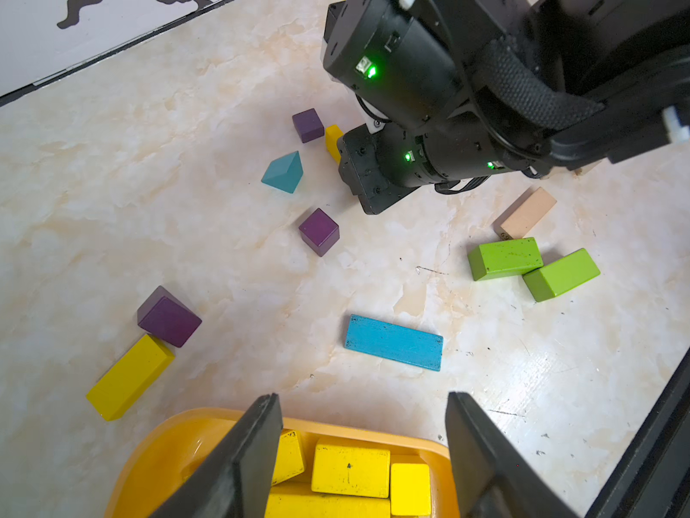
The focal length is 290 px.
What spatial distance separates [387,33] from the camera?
0.12m

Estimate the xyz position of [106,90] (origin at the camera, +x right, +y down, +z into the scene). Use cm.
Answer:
(-30.0, -20.1, 37.7)

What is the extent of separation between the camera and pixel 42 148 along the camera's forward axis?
349 mm

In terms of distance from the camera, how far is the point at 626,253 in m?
0.31

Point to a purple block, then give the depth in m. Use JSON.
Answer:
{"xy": [167, 316], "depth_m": 0.270}

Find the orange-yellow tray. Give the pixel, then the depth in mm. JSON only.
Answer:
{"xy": [158, 449], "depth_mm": 211}

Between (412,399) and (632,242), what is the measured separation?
0.31 metres

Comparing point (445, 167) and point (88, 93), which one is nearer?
point (445, 167)

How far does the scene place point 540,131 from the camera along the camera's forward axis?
129 millimetres

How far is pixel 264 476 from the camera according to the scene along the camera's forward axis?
8.6 centimetres

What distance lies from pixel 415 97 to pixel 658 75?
8.6 centimetres

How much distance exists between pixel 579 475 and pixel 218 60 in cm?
59.3

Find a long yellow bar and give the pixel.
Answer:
[333, 139]

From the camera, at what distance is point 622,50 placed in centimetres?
10.1

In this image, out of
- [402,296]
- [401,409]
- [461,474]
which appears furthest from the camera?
[402,296]

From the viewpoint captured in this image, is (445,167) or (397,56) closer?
(397,56)

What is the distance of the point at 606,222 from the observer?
0.32 m

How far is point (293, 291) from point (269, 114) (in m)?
0.22

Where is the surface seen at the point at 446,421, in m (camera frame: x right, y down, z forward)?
(0.035, 0.051, 0.098)

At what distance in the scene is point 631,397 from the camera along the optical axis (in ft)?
0.88
